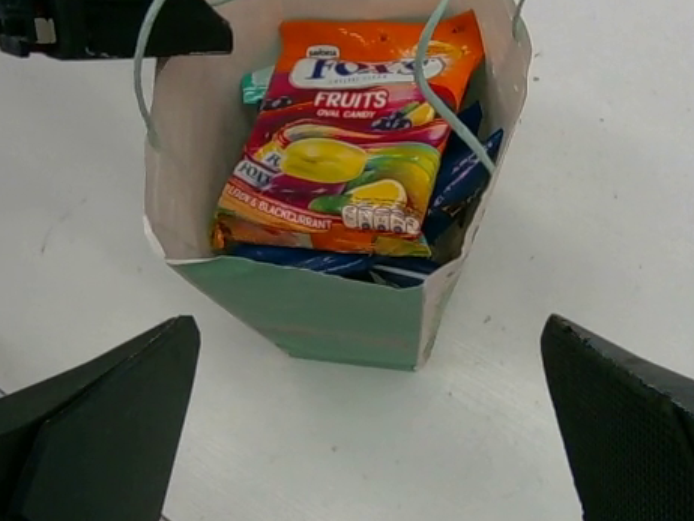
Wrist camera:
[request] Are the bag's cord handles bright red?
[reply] No, they're pale grey-green.
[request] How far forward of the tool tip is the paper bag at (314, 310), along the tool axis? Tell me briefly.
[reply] 89mm forward.
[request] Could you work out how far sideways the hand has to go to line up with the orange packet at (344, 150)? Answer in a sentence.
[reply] That's 13mm to the left.
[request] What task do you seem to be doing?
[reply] Packing or unpacking a bag of snacks
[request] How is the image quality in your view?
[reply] The scene is evenly lit, but the image is a little soft and grainy.
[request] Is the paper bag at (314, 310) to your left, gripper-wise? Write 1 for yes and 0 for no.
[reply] 1
